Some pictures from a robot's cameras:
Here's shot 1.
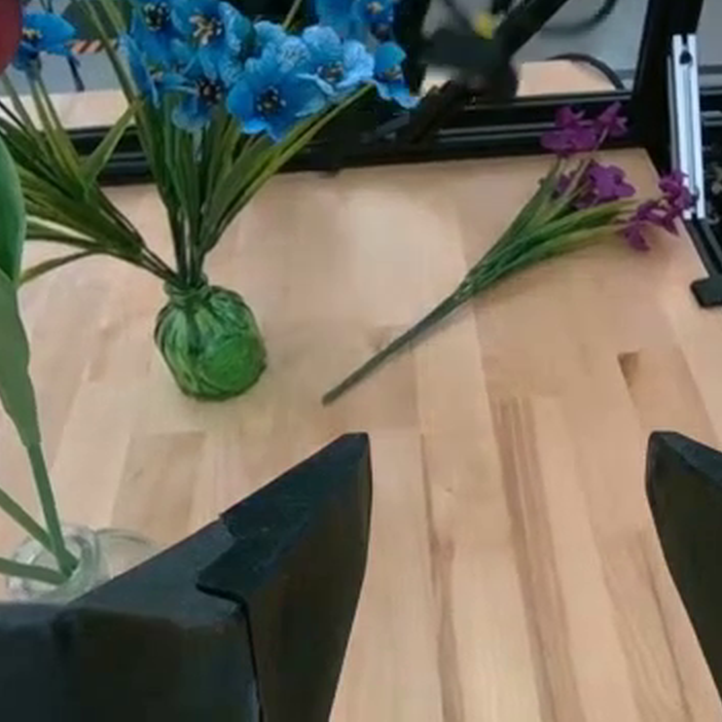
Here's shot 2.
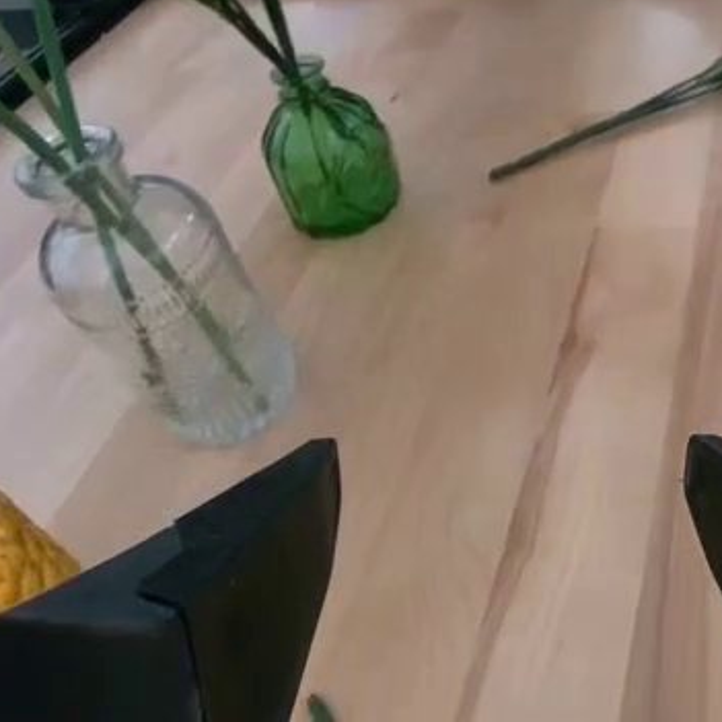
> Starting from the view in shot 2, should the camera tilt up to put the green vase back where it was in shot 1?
Yes.
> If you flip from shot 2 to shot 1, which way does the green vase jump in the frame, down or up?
Down.
